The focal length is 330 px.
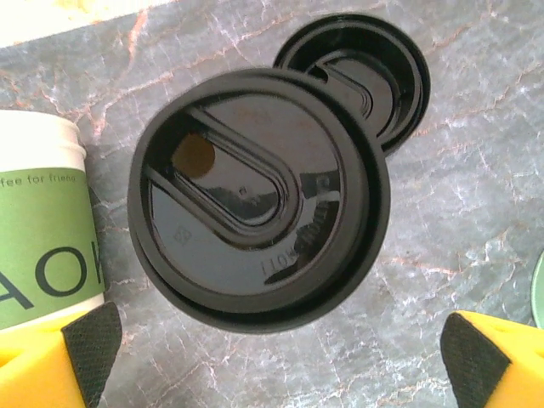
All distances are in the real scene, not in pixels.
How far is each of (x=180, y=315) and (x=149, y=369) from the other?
0.141 feet

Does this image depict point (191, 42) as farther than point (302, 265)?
Yes

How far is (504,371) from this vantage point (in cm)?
6.8

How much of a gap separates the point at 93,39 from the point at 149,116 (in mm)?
83

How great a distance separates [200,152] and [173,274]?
3.8 cm

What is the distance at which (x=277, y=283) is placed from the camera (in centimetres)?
9.5

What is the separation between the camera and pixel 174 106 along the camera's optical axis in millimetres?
103

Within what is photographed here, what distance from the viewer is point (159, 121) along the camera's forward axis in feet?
0.342

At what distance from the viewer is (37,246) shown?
17.8 cm

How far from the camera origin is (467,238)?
7.84 inches

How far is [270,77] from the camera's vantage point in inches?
4.15

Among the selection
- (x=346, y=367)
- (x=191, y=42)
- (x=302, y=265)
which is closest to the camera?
(x=302, y=265)

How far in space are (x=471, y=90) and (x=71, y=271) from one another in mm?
265

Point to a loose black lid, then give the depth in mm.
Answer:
(365, 72), 204 mm

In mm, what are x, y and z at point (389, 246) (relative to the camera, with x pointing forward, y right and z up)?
(206, 71, -28)

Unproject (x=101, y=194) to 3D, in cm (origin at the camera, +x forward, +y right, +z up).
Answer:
(24.4, -12.8, 0.5)

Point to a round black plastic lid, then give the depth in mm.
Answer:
(255, 200), 100 mm

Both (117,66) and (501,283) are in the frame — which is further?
(117,66)

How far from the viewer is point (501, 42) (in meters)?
0.207

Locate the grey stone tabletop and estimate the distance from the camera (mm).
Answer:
[476, 212], 200 mm
